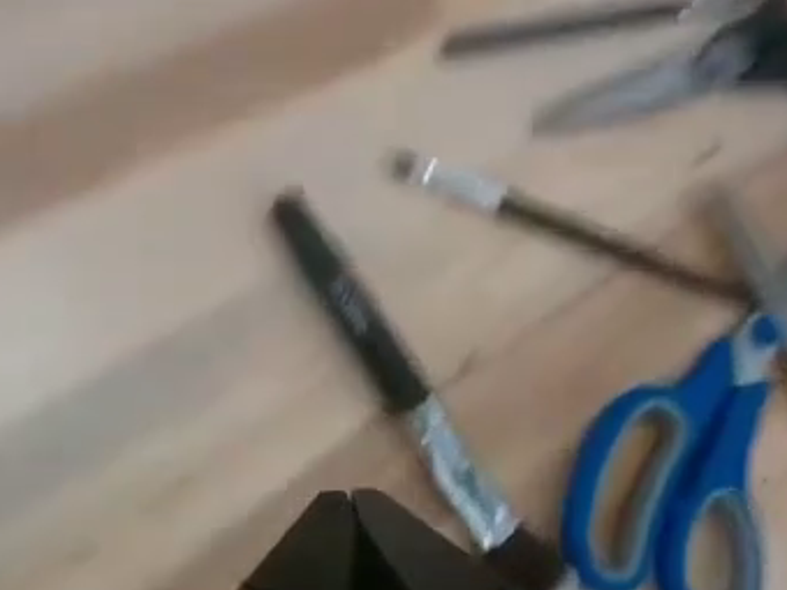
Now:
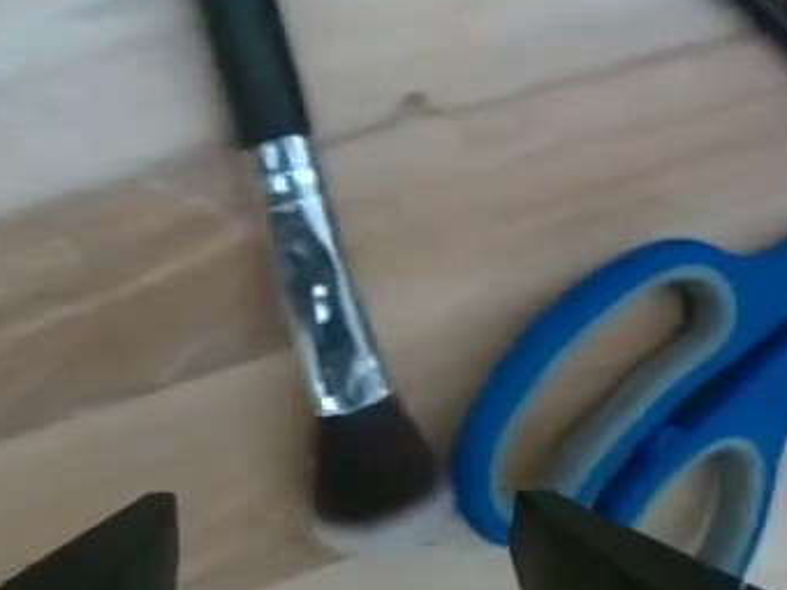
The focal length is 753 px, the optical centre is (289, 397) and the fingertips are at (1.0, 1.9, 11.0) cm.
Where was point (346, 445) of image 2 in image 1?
[506, 559]
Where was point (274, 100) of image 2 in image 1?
[411, 382]
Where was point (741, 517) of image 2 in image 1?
[743, 538]
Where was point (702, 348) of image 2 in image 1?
[675, 445]
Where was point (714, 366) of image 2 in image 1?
[686, 454]
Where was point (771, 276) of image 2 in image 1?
[694, 392]
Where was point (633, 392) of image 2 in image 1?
[648, 483]
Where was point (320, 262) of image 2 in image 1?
[459, 461]
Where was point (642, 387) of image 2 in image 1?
[652, 478]
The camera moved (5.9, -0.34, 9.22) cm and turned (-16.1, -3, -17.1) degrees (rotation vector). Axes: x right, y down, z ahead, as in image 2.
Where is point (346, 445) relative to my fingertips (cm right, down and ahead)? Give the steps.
Same point in image 1: (506, 559)
Lens distortion: small
Without the rotation = (506, 559) rotated by (16.1, 3, 17.1) degrees = (516, 410)
Shift in x = 516 - 346 = 170 px
Pixels from centre = 516 - 289 = 227 px
Depth = (focal length × move right - pixels from centre × move ahead) / shift = (753 × 5.9 - 227 × 9.22) / 170 = (4442.7 - 2092.94) / 170 = 2349.76 / 170 = 13.8 cm
Right of the camera = (x - centre x) × depth / focal length = (346 - 289) × 13.8 / 753 = 1.0 cm
Down from the camera = (y - centre y) × depth / focal length = (445 - 397) × 13.8 / 753 = 0.9 cm
Offset = (right, down, depth) - fingertips = (1.0, 0.9, 13.8) - (1.0, 1.9, 11.0) = (0.0, -1.0, 2.8) cm
Would closing now pinch that exact spot? no
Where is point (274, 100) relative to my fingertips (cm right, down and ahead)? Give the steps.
Same point in image 1: (411, 382)
Lens distortion: small
Without the rotation = (411, 382) rotated by (16.1, 3, 17.1) degrees = (489, 211)
Shift in x = 489 - 274 = 215 px
Pixels from centre = 489 - 289 = 200 px
Depth = (focal length × move right - pixels from centre × move ahead) / shift = (753 × 5.9 - 200 × 9.22) / 215 = (4442.7 - 1844) / 215 = 2598.7 / 215 = 12.1 cm
Right of the camera = (x - centre x) × depth / focal length = (274 - 289) × 12.1 / 753 = -0.2 cm
Down from the camera = (y - centre y) × depth / focal length = (100 - 397) × 12.1 / 753 = -4.8 cm
Offset = (right, down, depth) - fingertips = (-0.2, -4.8, 12.1) - (1.0, 1.9, 11.0) = (-1.2, -6.7, 1.1) cm
Would closing now pinch that exact spot? no
